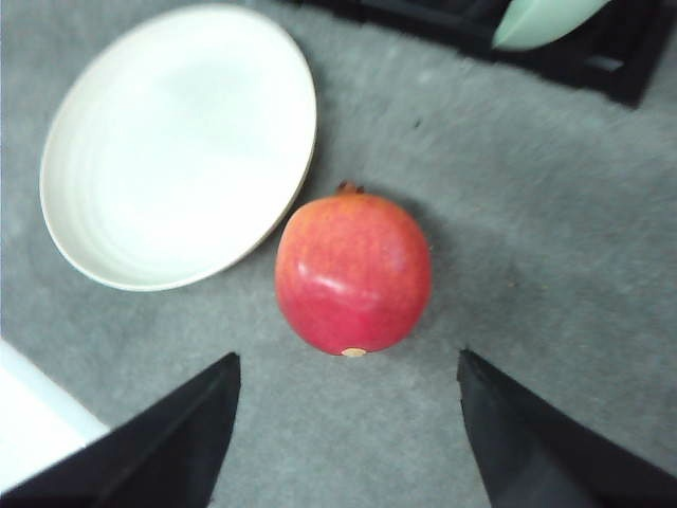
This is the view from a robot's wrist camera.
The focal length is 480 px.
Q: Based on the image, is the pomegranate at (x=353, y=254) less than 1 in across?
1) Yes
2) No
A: 2
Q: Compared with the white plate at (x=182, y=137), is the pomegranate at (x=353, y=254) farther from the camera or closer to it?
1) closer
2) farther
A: 1
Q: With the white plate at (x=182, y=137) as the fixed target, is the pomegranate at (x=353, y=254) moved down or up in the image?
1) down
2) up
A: 2
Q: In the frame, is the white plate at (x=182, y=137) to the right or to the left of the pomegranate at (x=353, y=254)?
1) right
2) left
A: 2
